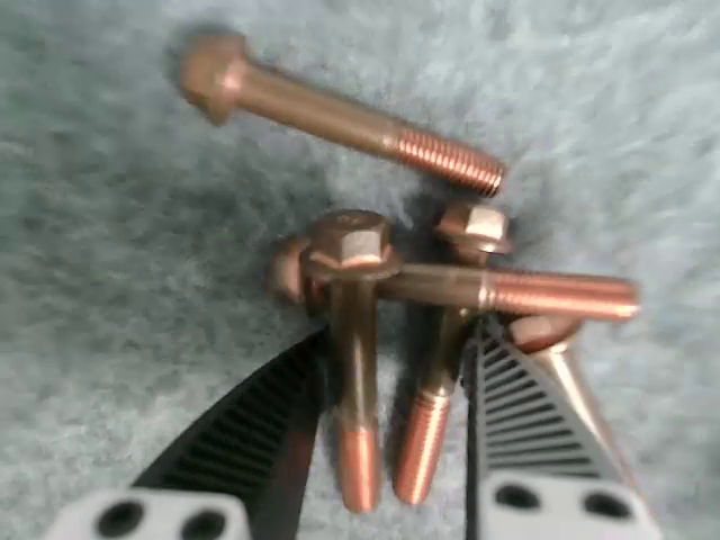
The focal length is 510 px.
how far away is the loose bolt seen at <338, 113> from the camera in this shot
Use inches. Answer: Depth: 4.3 in.
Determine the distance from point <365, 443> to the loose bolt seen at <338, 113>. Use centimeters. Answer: approx 7.3 cm
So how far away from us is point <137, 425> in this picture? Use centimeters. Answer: Its depth is about 12.4 cm.
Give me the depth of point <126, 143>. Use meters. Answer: About 0.118 m from the camera.
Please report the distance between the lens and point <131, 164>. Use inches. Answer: Roughly 4.6 in from the viewpoint.
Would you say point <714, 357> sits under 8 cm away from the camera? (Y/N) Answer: N
